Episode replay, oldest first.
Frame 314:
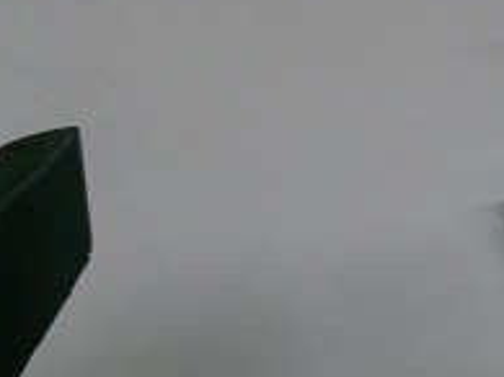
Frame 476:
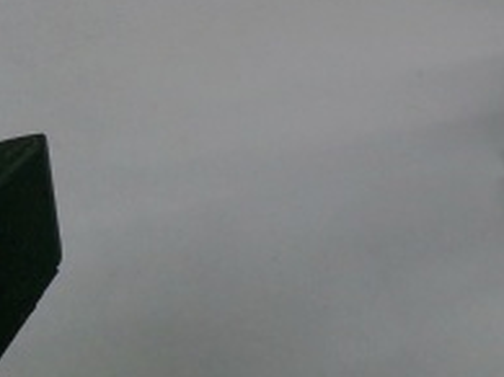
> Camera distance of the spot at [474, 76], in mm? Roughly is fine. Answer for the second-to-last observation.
Approximately 257 millimetres.
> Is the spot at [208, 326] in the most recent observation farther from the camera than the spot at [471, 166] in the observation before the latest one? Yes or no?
No.
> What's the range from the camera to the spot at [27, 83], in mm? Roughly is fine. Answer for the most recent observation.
Approximately 205 millimetres.
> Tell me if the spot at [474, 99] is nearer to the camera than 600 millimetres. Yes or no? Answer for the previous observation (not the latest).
Yes.
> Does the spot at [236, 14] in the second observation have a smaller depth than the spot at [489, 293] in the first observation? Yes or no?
No.
